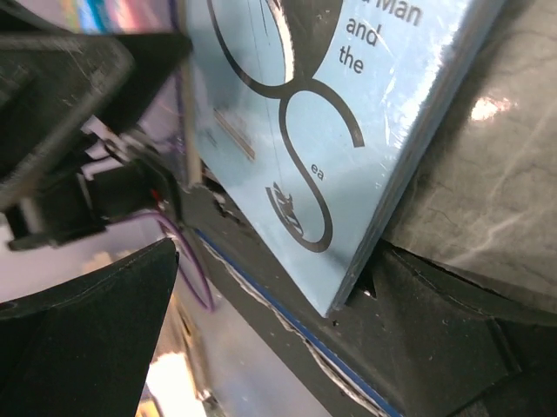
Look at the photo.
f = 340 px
**Question:** Distance from camera to point (x=238, y=362) minus distance to point (x=63, y=50): what is it in centimeters?
**Answer:** 26.8 centimetres, approximately.

**Question:** Distance from camera to point (x=67, y=113) minus distance to point (x=410, y=327): what is it in centimeters?
**Answer:** 2.7 centimetres, approximately.

**Question:** Distance from camera to point (x=242, y=235) minus distance to point (x=359, y=337): what is it in centimeters?
**Answer:** 8.5 centimetres, approximately.

**Question:** Please determine how far apart point (x=359, y=337) and point (x=63, y=50) are. [centimeters]
**Answer:** Roughly 17.2 centimetres in a straight line.

**Question:** Give the depth of point (x=157, y=195) relative to the camera. [centimeters]
**Answer:** 41.2 centimetres.

**Question:** Point (x=67, y=113) is how far from point (x=410, y=327) in centimeters?
**Answer:** It comes to 14.6 centimetres.

